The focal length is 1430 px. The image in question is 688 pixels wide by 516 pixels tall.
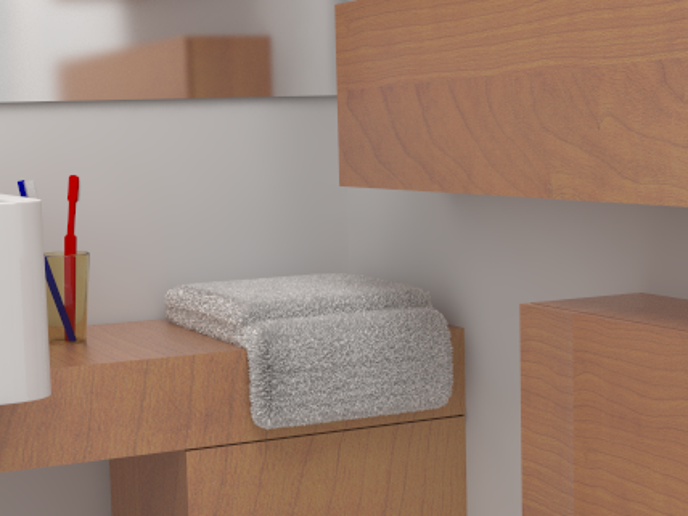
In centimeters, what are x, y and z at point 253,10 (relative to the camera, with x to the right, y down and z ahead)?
(-14, -38, 220)

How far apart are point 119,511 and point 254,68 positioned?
0.71 metres

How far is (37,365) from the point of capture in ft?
5.08

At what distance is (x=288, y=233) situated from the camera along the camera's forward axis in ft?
7.42

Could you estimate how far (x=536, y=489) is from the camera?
1563mm

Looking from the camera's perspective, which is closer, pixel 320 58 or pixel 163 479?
pixel 163 479

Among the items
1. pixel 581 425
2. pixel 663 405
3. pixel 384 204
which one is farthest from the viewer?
pixel 384 204

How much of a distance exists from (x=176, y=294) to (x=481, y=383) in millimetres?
472

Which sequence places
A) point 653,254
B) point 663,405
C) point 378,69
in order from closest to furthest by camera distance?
1. point 663,405
2. point 653,254
3. point 378,69

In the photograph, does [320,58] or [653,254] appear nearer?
[653,254]

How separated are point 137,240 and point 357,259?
1.18 feet

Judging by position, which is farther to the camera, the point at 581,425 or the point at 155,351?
the point at 155,351

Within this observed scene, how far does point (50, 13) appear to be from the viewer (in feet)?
6.77

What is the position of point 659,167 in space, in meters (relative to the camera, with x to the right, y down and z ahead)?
(0.29, -0.08, 1.34)

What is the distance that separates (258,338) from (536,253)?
0.37 meters

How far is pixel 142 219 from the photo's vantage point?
2154 mm

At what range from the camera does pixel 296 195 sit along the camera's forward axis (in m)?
2.26

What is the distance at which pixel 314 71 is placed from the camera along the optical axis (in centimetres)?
225

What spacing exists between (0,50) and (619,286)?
0.95 m

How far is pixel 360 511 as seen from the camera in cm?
195

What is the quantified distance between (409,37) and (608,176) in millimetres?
429

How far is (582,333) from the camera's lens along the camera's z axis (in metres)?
1.47

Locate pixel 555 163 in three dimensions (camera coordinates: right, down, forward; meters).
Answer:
(0.22, -0.10, 1.49)
